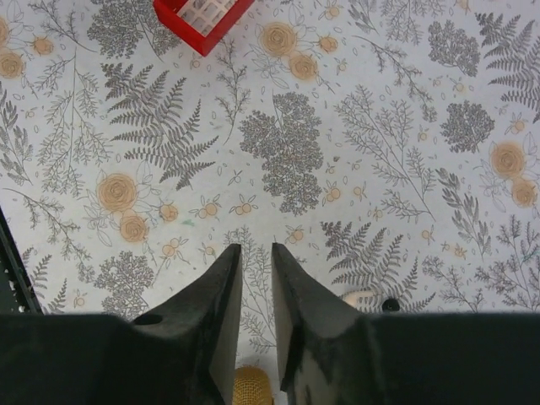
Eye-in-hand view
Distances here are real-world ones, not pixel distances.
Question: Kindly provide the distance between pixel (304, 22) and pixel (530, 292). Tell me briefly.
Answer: As the crow flies, pixel (304, 22) to pixel (530, 292) is 38.8 cm.

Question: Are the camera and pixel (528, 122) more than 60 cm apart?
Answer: No

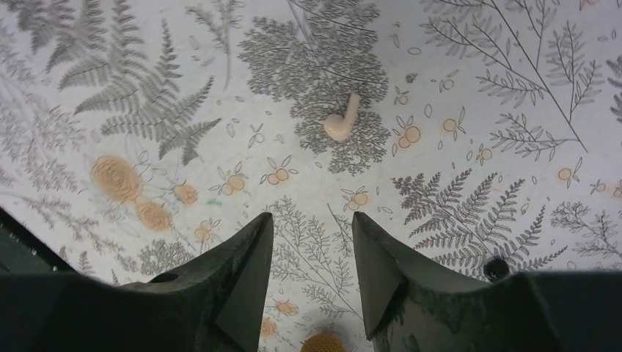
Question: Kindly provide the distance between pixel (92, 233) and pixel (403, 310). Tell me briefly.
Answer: As the crow flies, pixel (92, 233) to pixel (403, 310) is 30.4 cm.

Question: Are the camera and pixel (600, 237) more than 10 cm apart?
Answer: Yes

